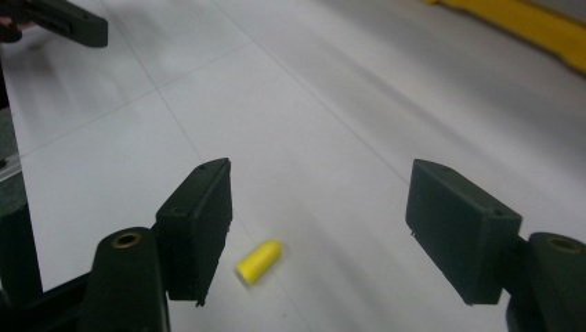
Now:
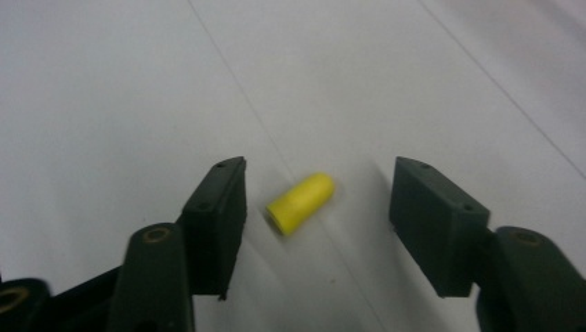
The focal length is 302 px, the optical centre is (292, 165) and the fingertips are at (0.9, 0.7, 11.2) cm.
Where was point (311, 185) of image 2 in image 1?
[265, 249]
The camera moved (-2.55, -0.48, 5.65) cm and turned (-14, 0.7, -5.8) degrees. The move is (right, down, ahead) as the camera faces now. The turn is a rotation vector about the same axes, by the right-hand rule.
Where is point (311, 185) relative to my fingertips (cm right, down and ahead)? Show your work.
In image 1: (265, 249)
Lens distortion: small
With the camera's turn undone = (265, 249) rotated by (14, -0.7, 5.8) degrees = (258, 170)
Parallax in x = 258 − 311 = -53 px
Pixels from centre = 258 − 292 = -34 px
Depth = (focal length × move right − pixels from centre × move ahead) ÷ parallax = (302 × (-2.55) − (-34) × 5.65) ÷ (-53) = (-770.1 − (-192.1)) ÷ (-53) = -578 ÷ (-53) = 10.9 cm
Right of the camera = (x − centre x) × depth ÷ focal length = (311 − 292) × 10.9 ÷ 302 = 0.7 cm
Down from the camera = (y − centre y) × depth ÷ focal length = (185 − 165) × 10.9 ÷ 302 = 0.7 cm
From the fingertips = (right, down, depth) − fingertips = (0.7, 0.7, 10.9) − (0.9, 0.7, 11.2) = (-0.2, 0.0, -0.3) cm
Would closing now pinch that exact spot? yes
